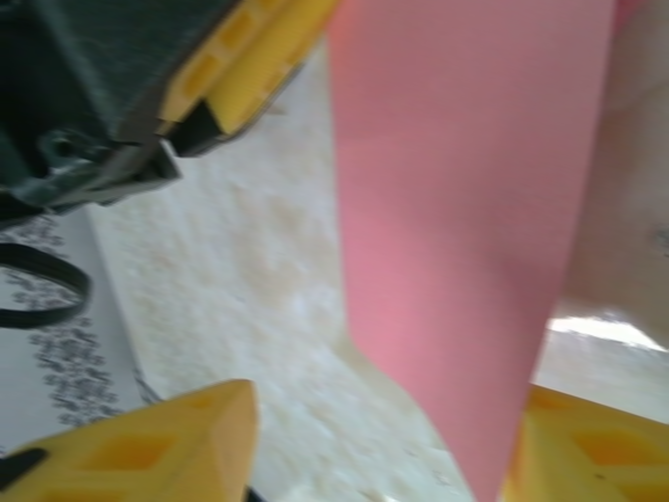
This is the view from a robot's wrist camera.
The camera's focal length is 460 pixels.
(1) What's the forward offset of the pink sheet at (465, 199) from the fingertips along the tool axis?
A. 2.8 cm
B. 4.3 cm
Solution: B.
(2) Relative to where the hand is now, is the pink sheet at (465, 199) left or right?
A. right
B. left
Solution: A.
